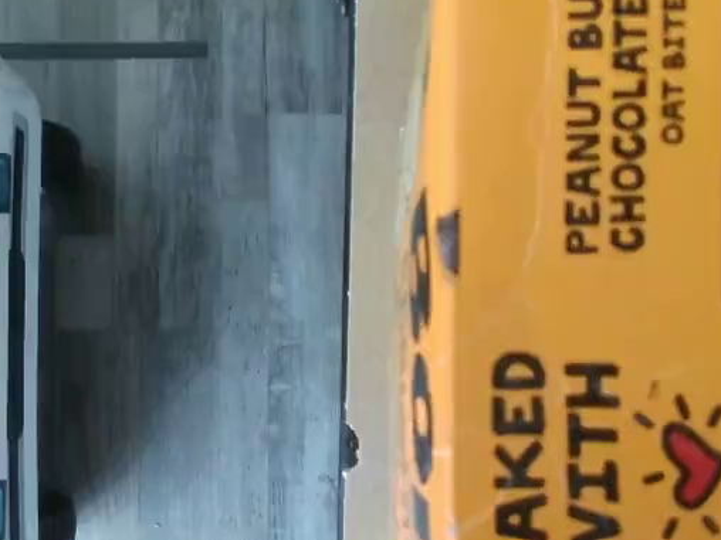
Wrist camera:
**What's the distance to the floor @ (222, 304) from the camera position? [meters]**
0.979 m.

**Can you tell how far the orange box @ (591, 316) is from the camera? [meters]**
0.104 m.

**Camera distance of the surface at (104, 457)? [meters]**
0.960 m.

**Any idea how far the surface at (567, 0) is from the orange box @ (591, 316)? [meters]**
0.039 m.

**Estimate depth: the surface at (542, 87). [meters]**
0.105 m.

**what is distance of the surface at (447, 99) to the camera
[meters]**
0.107 m.

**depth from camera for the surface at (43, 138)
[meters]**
0.845 m.

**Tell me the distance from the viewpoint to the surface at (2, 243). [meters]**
0.657 m.

